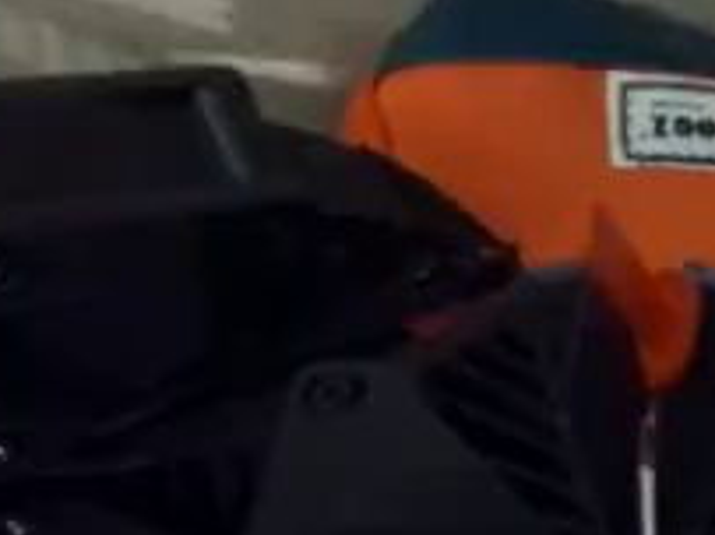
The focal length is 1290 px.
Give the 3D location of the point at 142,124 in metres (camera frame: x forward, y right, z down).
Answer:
(0.184, -0.028, -0.019)

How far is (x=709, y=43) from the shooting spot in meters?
0.276

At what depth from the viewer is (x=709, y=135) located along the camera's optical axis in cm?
24.8

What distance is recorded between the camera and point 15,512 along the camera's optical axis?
185mm

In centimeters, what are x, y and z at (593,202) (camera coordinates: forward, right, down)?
(23.7, 4.4, -1.2)

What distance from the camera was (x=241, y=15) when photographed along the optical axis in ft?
0.927

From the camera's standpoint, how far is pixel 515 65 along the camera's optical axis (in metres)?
0.252

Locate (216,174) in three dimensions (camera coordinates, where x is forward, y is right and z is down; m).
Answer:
(0.176, -0.018, -0.012)

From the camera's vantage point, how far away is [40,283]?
16.4 centimetres

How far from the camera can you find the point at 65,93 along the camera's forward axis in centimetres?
18.6

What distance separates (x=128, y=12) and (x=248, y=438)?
0.122m

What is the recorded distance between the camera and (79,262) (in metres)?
0.165

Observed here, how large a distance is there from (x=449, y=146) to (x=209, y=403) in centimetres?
8.1

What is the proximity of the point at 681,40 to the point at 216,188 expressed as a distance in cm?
13.7

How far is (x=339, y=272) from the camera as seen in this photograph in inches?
7.46

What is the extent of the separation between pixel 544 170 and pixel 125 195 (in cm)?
9.5
